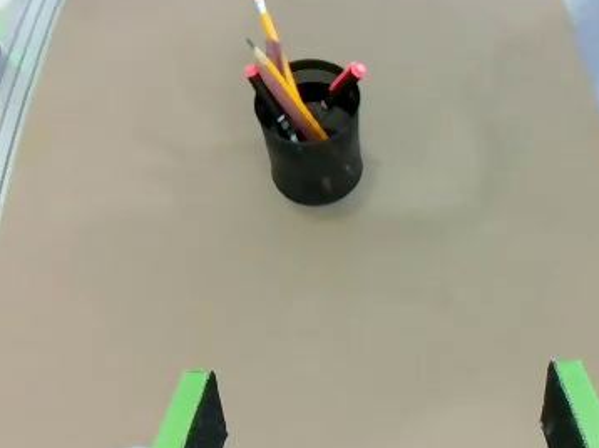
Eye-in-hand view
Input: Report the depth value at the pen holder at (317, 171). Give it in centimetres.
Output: Approx. 48 cm
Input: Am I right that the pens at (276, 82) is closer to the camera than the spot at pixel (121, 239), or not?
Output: Yes
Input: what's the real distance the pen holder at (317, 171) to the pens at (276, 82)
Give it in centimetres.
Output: Approx. 8 cm
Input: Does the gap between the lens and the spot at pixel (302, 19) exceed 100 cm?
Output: No
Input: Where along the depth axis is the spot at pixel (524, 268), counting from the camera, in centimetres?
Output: Approx. 48 cm
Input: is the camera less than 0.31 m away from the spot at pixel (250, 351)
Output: No
